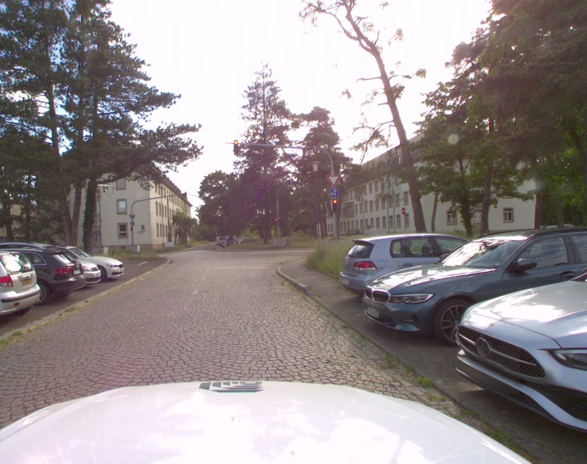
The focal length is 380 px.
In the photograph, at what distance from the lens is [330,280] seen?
12.2 meters

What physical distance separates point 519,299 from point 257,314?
4567 mm

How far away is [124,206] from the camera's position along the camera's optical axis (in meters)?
53.1

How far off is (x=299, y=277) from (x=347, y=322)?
6.59 m

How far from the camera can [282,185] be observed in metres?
45.7

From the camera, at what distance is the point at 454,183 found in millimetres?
31641

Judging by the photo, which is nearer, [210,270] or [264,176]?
[210,270]

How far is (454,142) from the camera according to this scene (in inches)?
1463

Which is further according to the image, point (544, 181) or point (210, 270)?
point (544, 181)

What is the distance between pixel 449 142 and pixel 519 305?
33.5 meters

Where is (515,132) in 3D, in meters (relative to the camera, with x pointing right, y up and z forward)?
(5.18, 2.35, 10.40)

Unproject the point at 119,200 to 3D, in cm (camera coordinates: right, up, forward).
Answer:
(-2559, 451, 5256)

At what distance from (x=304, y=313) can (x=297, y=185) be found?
38.5m

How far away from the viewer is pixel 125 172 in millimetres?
26192

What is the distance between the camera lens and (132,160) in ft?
78.4

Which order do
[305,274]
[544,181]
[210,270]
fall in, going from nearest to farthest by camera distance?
1. [305,274]
2. [210,270]
3. [544,181]

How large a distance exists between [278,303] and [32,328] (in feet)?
17.1

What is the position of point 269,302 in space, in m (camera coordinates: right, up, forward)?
(-0.62, -1.62, 8.99)

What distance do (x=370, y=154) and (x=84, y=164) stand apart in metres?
20.9

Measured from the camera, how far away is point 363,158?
92.8 feet

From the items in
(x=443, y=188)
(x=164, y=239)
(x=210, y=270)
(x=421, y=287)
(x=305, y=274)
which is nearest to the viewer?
(x=421, y=287)

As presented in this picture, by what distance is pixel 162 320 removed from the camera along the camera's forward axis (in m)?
6.91

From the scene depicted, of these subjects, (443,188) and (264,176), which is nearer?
(443,188)
